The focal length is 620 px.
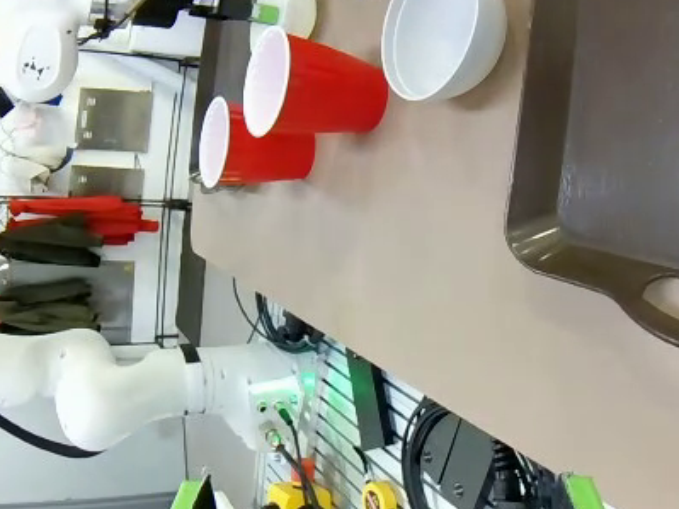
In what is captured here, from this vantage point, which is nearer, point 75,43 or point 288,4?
point 75,43

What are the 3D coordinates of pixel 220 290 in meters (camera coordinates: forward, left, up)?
(4.131, 0.811, -0.235)

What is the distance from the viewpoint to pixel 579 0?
0.347m

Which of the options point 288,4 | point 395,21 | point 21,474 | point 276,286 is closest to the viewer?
point 395,21

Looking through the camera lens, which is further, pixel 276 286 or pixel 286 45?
pixel 276 286

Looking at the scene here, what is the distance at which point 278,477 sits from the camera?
106.7cm

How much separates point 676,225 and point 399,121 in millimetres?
290

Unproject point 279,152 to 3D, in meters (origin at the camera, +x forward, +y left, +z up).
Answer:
(0.653, 0.064, 0.110)

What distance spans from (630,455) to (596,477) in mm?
29

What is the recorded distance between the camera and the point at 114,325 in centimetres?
427.7

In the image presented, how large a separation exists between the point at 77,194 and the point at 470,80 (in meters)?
4.033

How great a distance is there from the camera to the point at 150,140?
4.143 meters

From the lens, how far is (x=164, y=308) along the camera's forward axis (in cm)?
441.0

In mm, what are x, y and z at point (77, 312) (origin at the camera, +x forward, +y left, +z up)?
(4040, 1839, -374)

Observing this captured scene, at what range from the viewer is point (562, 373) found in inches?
14.00

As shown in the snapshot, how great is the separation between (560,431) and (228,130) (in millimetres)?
423

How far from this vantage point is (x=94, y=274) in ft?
13.514

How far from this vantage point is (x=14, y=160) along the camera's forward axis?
146.13 inches

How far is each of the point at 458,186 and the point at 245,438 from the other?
69.1 cm

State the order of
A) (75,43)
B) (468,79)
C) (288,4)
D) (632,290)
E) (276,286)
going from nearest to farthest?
(632,290) → (468,79) → (75,43) → (288,4) → (276,286)

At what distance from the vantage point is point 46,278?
12.931 ft

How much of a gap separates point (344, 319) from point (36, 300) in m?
3.937
